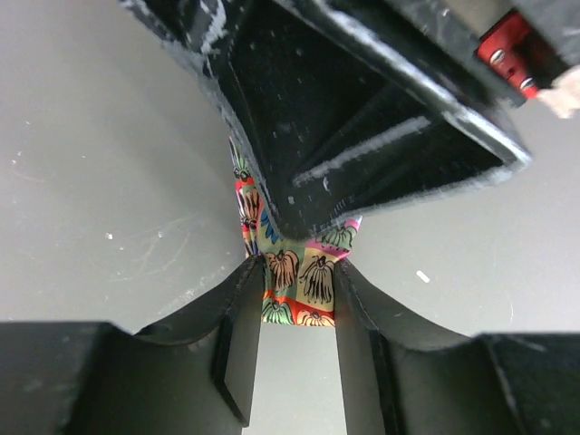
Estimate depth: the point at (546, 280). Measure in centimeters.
Looks like 17.5 cm.
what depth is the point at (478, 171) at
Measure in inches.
Maybe 2.9 in.
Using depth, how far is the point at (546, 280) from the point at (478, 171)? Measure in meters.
0.140 m
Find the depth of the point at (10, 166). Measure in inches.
Its depth is about 5.5 in.
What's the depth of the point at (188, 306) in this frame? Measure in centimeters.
9.2 cm, roughly.
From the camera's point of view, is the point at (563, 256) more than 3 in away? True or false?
True.
